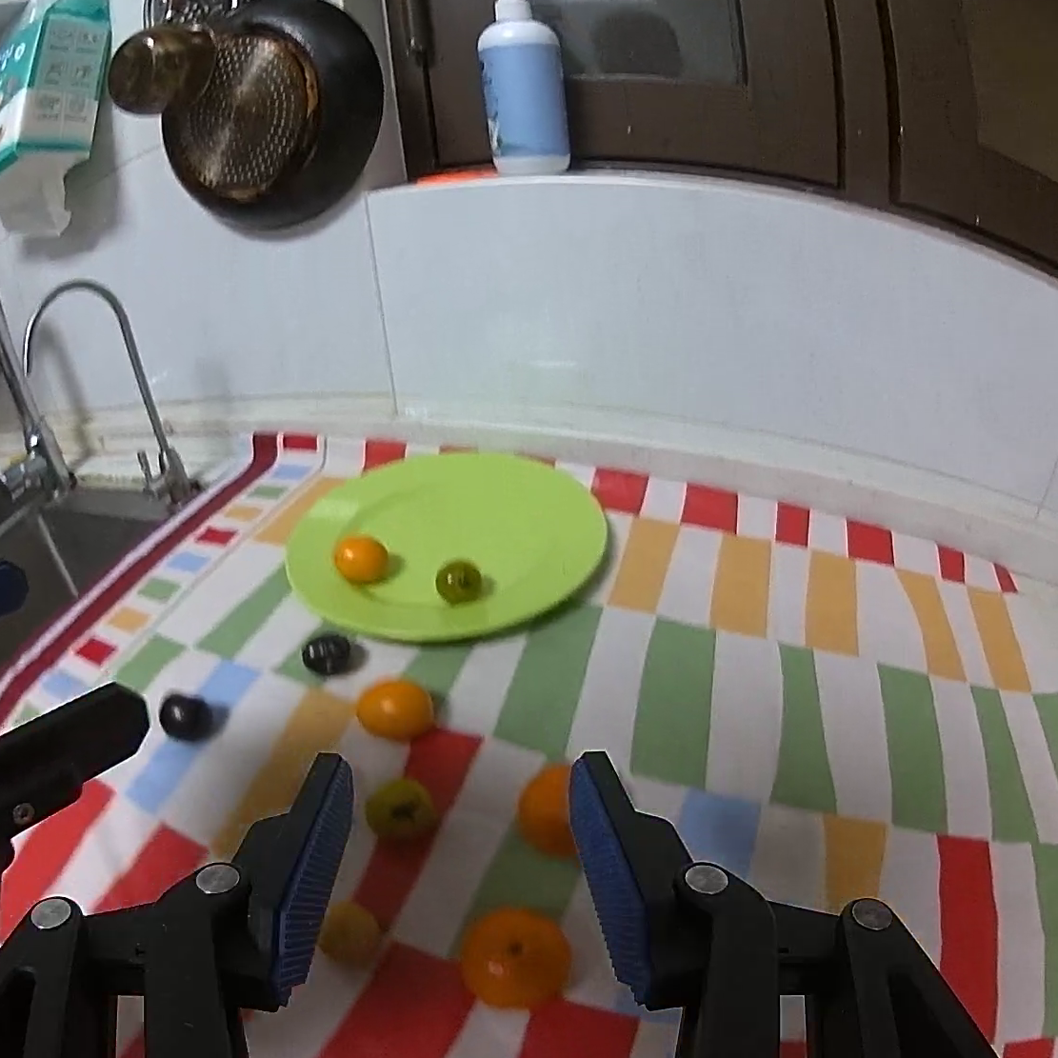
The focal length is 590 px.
Determine whether the large orange at (512, 958) is down or up from the lime-green plate at (512, 516) in the image. Answer: down
Robot gripper fingers open to 0.02 meters: is the orange cherry tomato at (396, 709) too wide to fit between them? Answer: yes
Judging by depth from the camera, is the lime-green plate at (512, 516) farther or closer than the orange cherry tomato at (396, 709)? Answer: farther
to bring the green tomato-like fruit at (460, 580) to the large orange at (512, 958), closer to camera or farther from camera? Answer: closer
In the image, to move the lime-green plate at (512, 516) to the orange cherry tomato at (396, 709), is the direction down or up? Answer: down
